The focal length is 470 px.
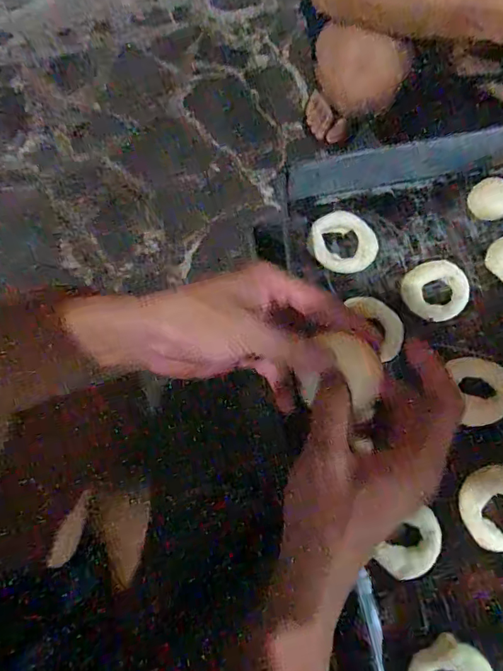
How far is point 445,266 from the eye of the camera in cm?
57.2

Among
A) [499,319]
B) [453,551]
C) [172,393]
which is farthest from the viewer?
[499,319]

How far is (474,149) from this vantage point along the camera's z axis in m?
0.589

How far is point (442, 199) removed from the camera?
0.615m

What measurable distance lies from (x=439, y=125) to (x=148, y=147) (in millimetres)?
351

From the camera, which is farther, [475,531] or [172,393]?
[475,531]

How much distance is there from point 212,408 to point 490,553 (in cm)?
34.8

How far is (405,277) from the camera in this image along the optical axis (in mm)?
582

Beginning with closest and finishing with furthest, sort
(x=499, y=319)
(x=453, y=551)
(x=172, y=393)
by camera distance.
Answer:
1. (x=172, y=393)
2. (x=453, y=551)
3. (x=499, y=319)

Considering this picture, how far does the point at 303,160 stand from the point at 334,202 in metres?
0.070

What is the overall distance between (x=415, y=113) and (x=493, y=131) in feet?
0.320

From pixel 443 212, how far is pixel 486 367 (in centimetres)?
21.2

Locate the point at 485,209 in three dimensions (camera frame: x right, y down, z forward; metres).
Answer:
(0.299, -0.161, 0.599)

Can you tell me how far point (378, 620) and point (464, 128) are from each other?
0.564 meters

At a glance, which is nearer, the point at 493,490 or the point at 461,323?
the point at 493,490

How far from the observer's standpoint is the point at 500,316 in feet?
1.839

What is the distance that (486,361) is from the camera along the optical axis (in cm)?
53.6

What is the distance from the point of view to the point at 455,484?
1.627 feet

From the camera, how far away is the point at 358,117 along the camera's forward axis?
0.575 m

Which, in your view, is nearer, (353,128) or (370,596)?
(370,596)

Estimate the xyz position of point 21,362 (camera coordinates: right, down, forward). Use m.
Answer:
(-0.147, 0.017, 0.301)

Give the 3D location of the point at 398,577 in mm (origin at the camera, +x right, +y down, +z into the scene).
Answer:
(147, 243, 470)

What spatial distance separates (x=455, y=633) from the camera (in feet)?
1.495
